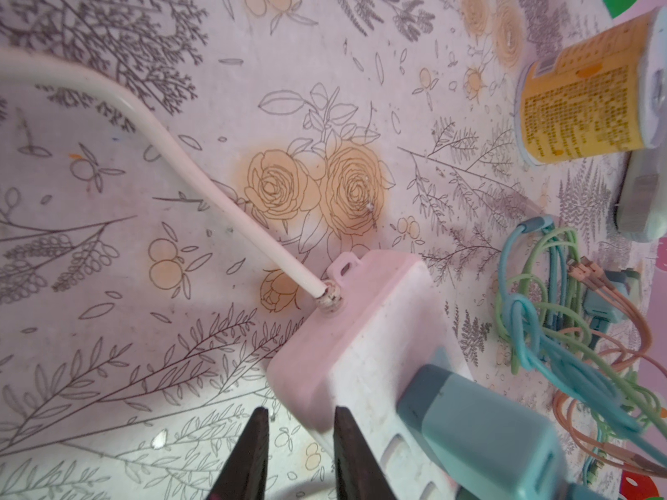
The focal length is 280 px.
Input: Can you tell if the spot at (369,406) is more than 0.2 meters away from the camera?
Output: nope
